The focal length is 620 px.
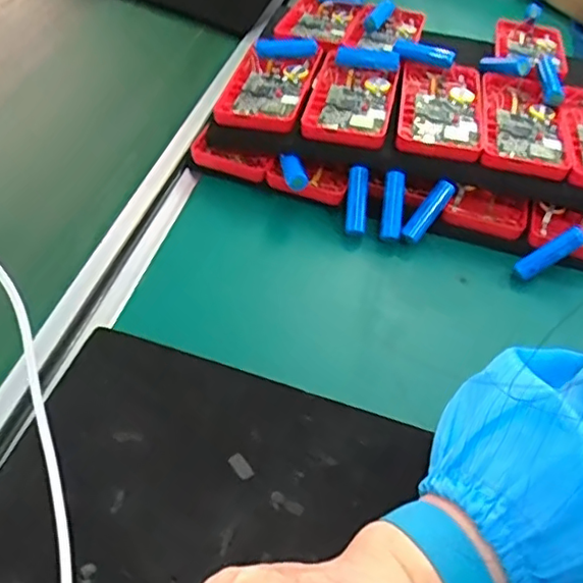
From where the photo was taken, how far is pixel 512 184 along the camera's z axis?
45.0 cm

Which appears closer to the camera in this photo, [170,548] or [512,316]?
[170,548]

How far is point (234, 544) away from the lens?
29.5 cm

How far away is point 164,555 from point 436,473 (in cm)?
13.3

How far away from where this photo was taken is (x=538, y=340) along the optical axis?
0.443 metres

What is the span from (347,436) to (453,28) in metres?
0.560

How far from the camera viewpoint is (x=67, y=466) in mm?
313

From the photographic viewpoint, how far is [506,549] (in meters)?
0.253

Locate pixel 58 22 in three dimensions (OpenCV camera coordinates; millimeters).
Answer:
(-233, -269, 624)

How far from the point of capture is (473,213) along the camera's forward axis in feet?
1.530

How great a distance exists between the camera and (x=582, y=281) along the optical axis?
1.482ft

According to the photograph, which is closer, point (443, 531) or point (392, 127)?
point (443, 531)

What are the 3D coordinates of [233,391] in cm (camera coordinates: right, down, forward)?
(-3.2, 5.6, 34.6)

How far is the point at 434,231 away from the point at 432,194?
3.4 cm

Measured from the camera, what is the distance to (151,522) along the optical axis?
0.300m

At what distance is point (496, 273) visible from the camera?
44.4 cm

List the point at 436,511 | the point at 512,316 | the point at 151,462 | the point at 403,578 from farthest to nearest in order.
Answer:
the point at 512,316 → the point at 151,462 → the point at 436,511 → the point at 403,578

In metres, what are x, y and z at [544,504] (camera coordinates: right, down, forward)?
(0.102, 0.086, 0.250)

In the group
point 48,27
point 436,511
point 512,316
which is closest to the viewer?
point 436,511

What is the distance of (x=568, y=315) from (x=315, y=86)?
25.5 centimetres

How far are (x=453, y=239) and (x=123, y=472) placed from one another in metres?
0.291

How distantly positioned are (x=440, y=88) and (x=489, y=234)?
0.128m
